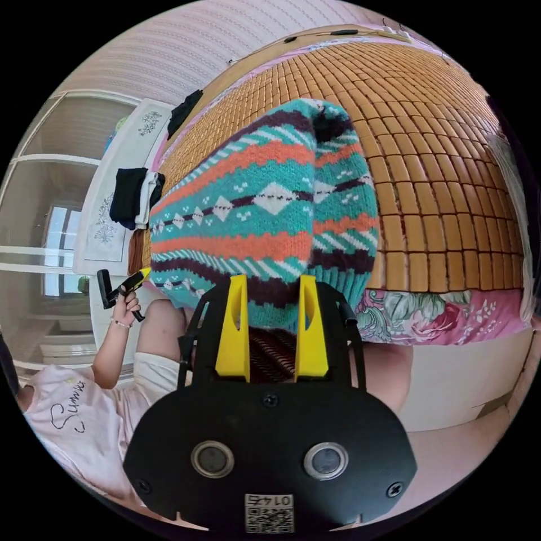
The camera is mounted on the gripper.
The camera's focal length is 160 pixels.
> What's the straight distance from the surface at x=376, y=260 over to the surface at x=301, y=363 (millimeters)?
147 millimeters
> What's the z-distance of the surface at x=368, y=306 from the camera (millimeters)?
160 millimeters
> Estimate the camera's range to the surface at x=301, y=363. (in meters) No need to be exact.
0.06 meters
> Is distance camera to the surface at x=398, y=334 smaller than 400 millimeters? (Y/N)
Y
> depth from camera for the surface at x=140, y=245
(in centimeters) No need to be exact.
75 centimeters
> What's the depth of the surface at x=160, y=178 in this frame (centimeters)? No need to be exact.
65 centimeters
